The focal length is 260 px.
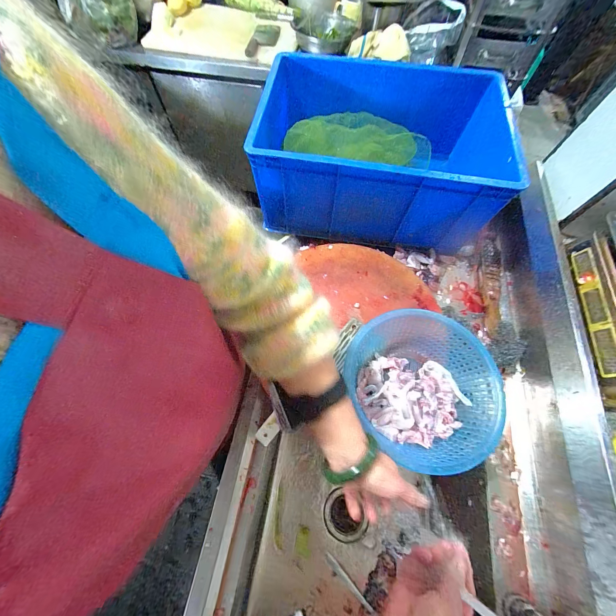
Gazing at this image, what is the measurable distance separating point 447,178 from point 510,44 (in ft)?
2.844

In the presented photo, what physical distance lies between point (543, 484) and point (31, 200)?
0.714 meters

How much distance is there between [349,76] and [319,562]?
1.139 meters

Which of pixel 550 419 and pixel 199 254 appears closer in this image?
pixel 199 254

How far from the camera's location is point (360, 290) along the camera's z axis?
59.2cm

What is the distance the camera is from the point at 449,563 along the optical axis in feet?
0.962

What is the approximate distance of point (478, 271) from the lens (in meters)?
0.642

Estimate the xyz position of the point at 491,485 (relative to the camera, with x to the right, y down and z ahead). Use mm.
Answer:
(329, 319, 474)

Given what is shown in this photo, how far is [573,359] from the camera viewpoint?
453 mm

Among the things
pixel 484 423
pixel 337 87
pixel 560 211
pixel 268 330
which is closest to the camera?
pixel 268 330

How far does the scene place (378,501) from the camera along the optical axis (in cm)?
38.1

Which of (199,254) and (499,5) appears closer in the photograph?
(199,254)

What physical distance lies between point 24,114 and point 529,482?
2.421ft

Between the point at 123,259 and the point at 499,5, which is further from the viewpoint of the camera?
the point at 499,5

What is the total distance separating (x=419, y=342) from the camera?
0.519 metres

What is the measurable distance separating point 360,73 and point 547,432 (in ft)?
2.735

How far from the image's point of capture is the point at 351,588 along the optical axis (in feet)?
1.940

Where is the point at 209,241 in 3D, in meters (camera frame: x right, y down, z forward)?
(-0.076, -0.051, 0.203)

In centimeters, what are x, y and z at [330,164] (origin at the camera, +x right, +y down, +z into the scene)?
(4.2, -26.2, 48.2)

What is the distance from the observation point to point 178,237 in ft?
0.607

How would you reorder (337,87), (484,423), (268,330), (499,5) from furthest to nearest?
(499,5)
(337,87)
(484,423)
(268,330)

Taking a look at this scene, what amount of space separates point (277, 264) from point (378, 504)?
0.374 metres

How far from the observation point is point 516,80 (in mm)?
963
